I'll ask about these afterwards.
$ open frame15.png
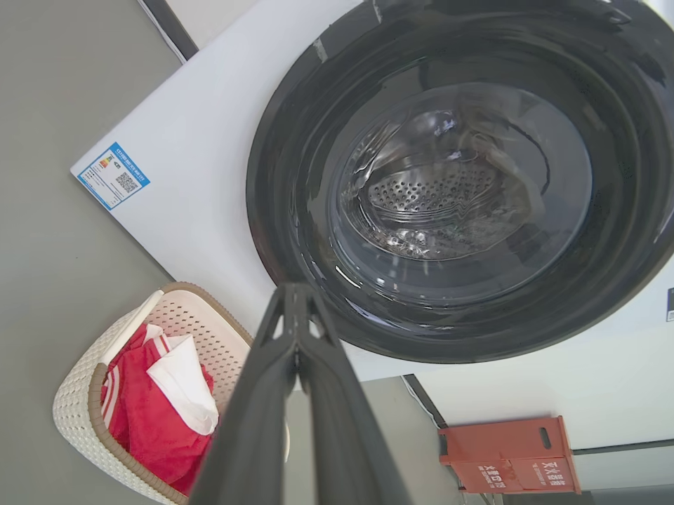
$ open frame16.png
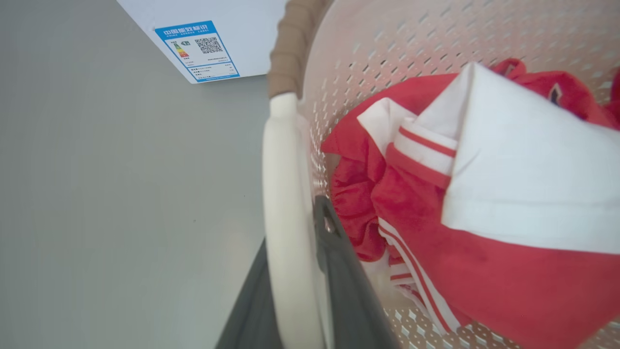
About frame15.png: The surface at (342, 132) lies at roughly 426 mm from the camera.
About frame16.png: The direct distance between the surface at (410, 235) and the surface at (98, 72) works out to 529 mm.
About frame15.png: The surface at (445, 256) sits 546 mm from the camera.
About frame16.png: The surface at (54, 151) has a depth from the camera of 365 mm.
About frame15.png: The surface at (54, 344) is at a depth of 410 mm.
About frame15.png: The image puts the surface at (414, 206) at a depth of 514 mm.
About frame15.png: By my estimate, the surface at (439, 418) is 1890 mm from the camera.
